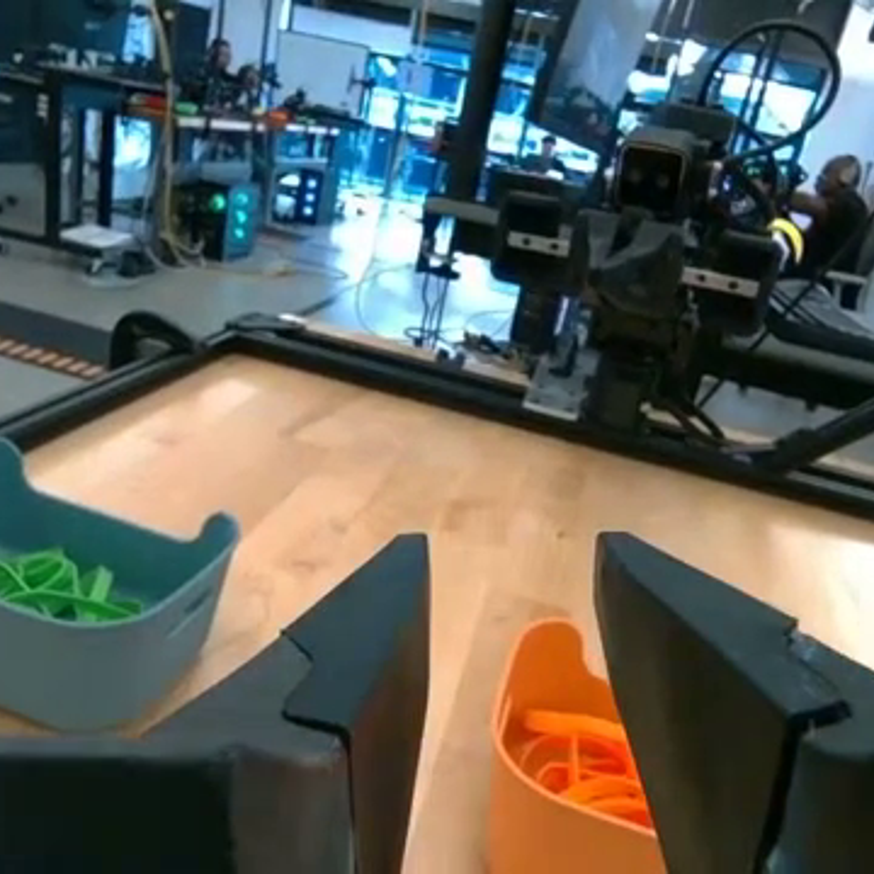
Based on the wrist camera, what up or down move of the end effector aligns it with the teal basket at 78,676? In inches, please. A rough figure will do. Number only. Use signs: + is down.

4

From the wrist camera view, how far is the orange basket at 547,836 from the fingertips? In inches, please. A rough figure will do. Number only.

7

The teal basket at 78,676 — how far ahead of the fingertips along the approach axis? In inches, please. A rough figure will do. Number only.

5

